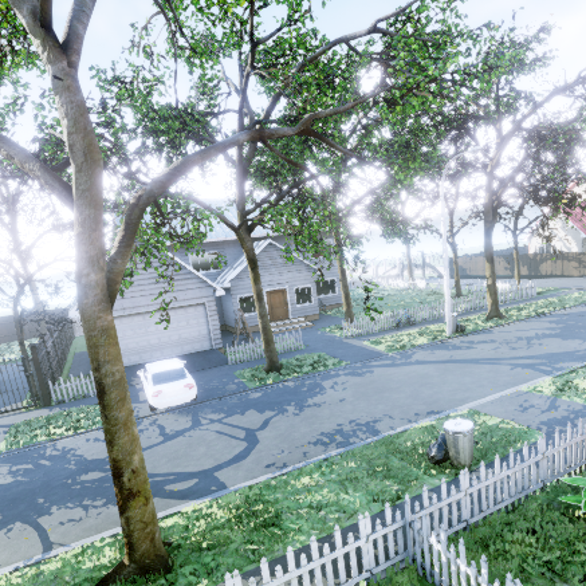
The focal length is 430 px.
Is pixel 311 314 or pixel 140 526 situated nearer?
pixel 140 526

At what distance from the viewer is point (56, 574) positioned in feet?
25.0

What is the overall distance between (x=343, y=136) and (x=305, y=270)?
13.6 meters

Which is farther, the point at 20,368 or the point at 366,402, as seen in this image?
the point at 20,368

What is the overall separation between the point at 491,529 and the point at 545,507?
1218 mm

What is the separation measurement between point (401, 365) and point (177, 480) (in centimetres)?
1046

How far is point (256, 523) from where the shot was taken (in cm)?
803

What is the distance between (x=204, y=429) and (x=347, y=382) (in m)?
5.72

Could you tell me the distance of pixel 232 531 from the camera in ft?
25.9

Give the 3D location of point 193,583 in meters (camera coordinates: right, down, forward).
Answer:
(-1.62, 4.78, 6.69)

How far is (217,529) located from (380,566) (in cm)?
353

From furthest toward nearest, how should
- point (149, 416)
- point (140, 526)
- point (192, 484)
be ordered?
point (149, 416) → point (192, 484) → point (140, 526)

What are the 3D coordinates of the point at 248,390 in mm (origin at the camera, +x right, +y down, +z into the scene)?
(-1730, 4011, 17070)

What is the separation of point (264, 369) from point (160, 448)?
7061 millimetres

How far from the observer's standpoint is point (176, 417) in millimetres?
15049

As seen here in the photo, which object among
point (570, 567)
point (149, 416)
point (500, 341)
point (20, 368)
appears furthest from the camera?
point (20, 368)

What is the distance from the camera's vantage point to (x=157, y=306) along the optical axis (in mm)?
21474

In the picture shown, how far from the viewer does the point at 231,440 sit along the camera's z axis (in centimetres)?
1243

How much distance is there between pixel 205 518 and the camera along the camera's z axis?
8487 mm

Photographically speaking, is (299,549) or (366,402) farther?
(366,402)

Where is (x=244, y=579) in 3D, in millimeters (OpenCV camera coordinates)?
(-782, 4684, 6585)

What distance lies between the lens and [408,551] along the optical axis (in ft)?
20.6

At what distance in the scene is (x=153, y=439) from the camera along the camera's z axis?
1338cm
